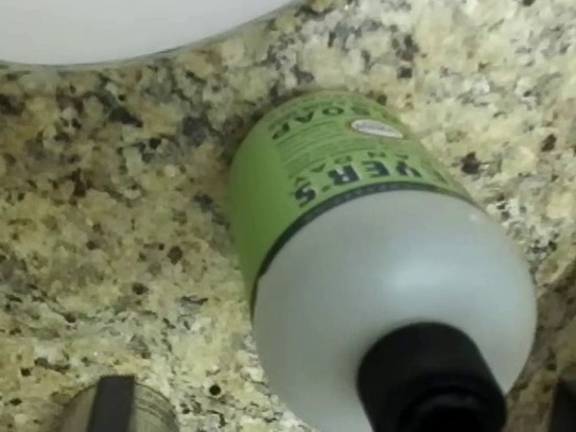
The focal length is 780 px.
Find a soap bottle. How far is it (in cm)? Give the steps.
Position in the image: (384, 269)
Edge pixels: (269, 384), (468, 195)
Size in the image = √((468 − 269)² + (384 − 195)²) = 274 px
Actual size ≈ 6.4 cm
Distance from the camera = focal length × actual size / size in the image = 780 × 6.4 / 274 = 18.2 cm
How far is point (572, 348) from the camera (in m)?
0.284
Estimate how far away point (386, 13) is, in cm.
25.6
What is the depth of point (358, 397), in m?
0.176
